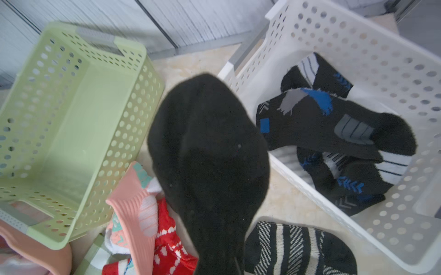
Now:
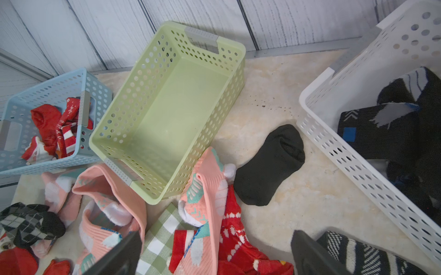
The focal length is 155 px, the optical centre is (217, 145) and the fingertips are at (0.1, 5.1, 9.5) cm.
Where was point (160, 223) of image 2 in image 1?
[86, 262]
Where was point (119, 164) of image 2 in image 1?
[13, 208]
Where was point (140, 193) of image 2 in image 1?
[40, 239]
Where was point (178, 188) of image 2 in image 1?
[101, 216]
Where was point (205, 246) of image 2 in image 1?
out of view
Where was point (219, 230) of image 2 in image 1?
[150, 253]
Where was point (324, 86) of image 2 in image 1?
[230, 80]
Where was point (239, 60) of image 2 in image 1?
[142, 62]
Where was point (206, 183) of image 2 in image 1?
[119, 208]
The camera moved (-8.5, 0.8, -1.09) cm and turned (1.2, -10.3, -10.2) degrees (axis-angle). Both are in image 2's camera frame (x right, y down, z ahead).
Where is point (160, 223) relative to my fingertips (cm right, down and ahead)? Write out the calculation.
Same point in image 1: (86, 262)
Lens distortion: small
With the camera's turn undone = (86, 262) rotated by (-1.2, 10.3, 10.2) degrees = (111, 232)
Parallax in x = 111 - 160 = -49 px
Pixels from centre = 111 - 217 = -106 px
Depth = (focal length * move right - pixels from centre * move ahead) / parallax = (155 * (-8.5) - (-106) * (-1.09)) / (-49) = (-1317.5 - 115.54) / (-49) = -1433.04 / (-49) = 29.2 cm
Right of the camera ~ -10.8 cm
Down from the camera ~ 13.6 cm
Offset = (right, down, depth) - fingertips = (-10.8, 13.6, 29.2) - (0.1, 5.1, 9.5) = (-10.9, 8.5, 19.7) cm
Is that point where the fingertips would close? no
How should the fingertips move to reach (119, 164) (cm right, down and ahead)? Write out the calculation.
Same point in image 1: (13, 208)
Lens distortion: small
With the camera's turn undone = (13, 208) rotated by (-1.2, 10.3, 10.2) degrees = (68, 171)
Parallax in x = 68 - 119 = -51 px
Pixels from centre = 68 - 217 = -149 px
Depth = (focal length * move right - pixels from centre * move ahead) / parallax = (155 * (-8.5) - (-149) * (-1.09)) / (-51) = (-1317.5 - 162.41) / (-51) = -1479.91 / (-51) = 29.0 cm
Right of the camera ~ -18.3 cm
Down from the camera ~ 3.3 cm
Offset = (right, down, depth) - fingertips = (-18.3, 3.3, 29.0) - (0.1, 5.1, 9.5) = (-18.4, -1.8, 19.5) cm
Is that point where the fingertips would close? no
